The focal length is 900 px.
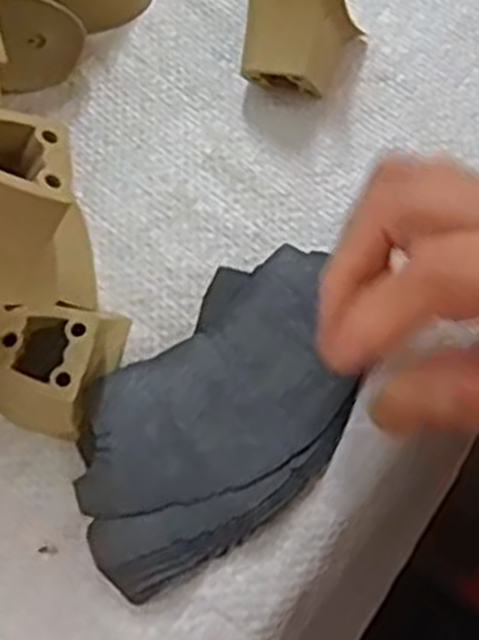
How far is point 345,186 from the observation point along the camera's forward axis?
331mm

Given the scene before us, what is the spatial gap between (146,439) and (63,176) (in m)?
0.10

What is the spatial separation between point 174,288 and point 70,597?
10.4 cm

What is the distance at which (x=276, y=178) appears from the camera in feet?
1.10

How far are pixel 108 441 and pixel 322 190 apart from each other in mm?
117

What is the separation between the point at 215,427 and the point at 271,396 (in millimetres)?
21

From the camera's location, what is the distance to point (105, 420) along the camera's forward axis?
0.993ft

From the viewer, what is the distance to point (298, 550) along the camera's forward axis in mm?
303

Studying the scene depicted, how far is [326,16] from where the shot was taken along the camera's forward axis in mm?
310

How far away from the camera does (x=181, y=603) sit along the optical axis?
0.30 meters

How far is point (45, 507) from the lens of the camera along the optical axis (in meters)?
0.31

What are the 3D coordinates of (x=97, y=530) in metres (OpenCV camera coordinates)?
(-0.044, 0.064, 0.301)

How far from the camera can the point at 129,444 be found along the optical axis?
300 millimetres

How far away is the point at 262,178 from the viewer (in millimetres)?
335

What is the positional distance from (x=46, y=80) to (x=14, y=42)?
0.066ft

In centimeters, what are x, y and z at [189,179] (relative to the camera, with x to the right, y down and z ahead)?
(-1.9, -5.3, 33.8)

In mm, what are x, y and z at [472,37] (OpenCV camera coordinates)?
(94, -113, 345)

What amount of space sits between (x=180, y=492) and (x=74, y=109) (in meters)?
0.15
